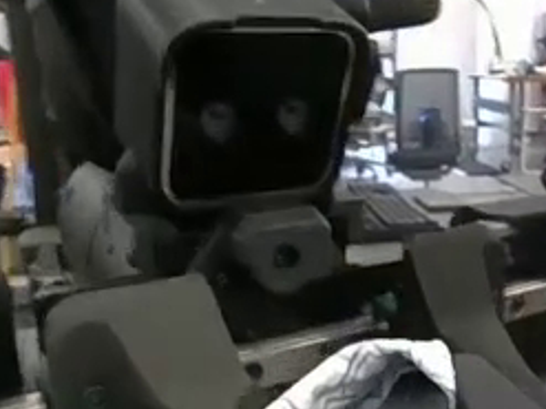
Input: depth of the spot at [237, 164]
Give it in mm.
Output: 167 mm
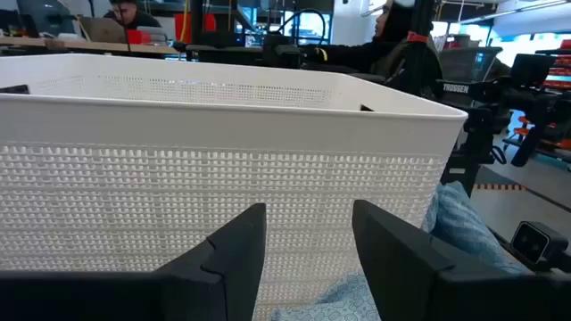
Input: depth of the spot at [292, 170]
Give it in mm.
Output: 174 mm
